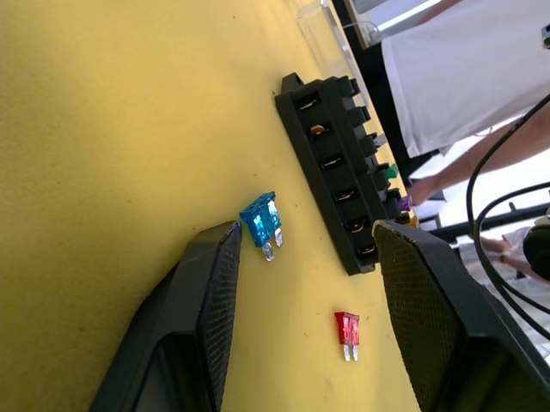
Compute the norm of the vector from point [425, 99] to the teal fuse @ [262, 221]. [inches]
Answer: 31.0
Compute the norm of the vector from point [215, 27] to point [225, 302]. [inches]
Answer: 4.5
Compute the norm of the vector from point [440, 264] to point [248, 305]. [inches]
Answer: 2.1
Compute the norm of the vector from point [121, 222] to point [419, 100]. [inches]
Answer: 32.7
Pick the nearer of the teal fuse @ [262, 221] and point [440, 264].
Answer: point [440, 264]
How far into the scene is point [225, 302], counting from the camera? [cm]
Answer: 7.1
